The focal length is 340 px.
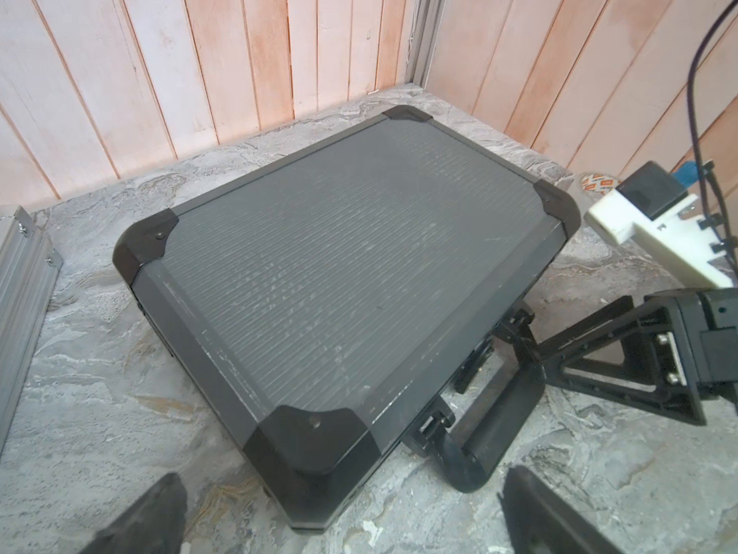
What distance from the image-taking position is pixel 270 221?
23.6 cm

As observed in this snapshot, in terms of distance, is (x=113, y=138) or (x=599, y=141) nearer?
(x=113, y=138)

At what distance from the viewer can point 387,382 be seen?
0.177 m

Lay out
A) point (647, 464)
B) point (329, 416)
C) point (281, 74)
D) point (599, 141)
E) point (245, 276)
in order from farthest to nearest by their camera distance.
1. point (599, 141)
2. point (281, 74)
3. point (647, 464)
4. point (245, 276)
5. point (329, 416)

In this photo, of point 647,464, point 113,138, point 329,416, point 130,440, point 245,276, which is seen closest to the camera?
point 329,416

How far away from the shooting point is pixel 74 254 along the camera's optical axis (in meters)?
0.318

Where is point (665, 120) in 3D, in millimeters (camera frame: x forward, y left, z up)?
(491, -394, 194)

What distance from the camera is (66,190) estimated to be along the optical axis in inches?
15.36

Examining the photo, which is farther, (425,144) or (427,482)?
(425,144)

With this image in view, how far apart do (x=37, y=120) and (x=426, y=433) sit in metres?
0.481

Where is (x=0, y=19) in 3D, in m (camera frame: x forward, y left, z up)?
(0.290, 0.331, 0.217)

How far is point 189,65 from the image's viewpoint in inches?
16.36

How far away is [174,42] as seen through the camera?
393 millimetres

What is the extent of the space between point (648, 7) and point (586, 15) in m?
0.068

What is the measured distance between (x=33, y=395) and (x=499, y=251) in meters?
0.360

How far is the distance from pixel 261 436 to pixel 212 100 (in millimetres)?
455

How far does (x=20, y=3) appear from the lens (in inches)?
11.59

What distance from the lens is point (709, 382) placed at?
0.636 ft

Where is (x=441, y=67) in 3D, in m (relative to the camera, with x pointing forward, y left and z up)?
(0.665, -0.134, 0.368)

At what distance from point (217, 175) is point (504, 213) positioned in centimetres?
33.7

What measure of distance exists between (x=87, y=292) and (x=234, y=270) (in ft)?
0.652

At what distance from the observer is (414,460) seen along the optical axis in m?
0.248
